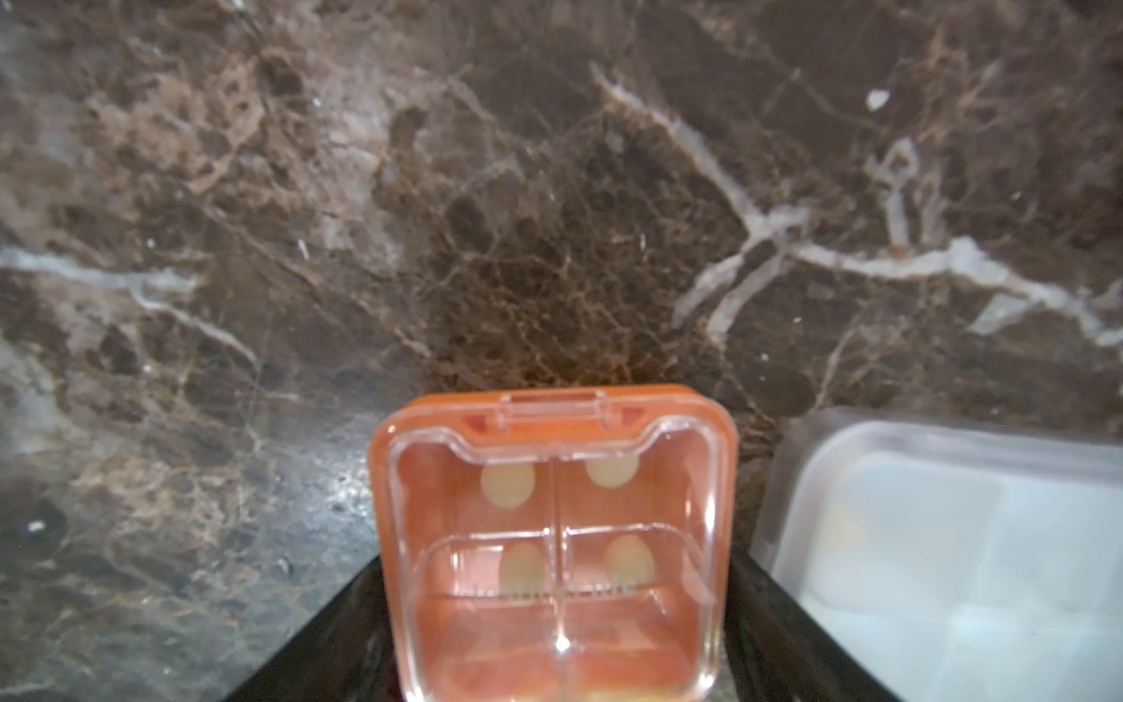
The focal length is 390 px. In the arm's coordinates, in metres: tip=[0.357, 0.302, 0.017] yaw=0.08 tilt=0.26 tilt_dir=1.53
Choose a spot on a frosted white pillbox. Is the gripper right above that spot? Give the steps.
Frosted white pillbox: pixel (941, 539)
Going straight down, the gripper lands at: (562, 572)
Gap right in the picture ≈ 0.079 m
Gap up in the picture ≈ 0.017 m
Picture right, in the arm's axes = (cos(yaw), sin(yaw)) = (cos(0.08), sin(0.08)) = (0.997, 0.080)
Picture up, in the arm's axes = (-sin(yaw), cos(yaw)) = (-0.080, 0.997)
Move = gap right × picture right + gap up × picture up = 0.079 × (0.997, 0.080) + 0.017 × (-0.080, 0.997) = (0.077, 0.023) m
New position = tip + move = (0.357, 0.302) + (0.077, 0.023) = (0.434, 0.325) m
Length of the move = √(0.077² + 0.023²) = 0.080 m
Lined up (within 0.02 m)? 0.080 ≥ 0.02, so no
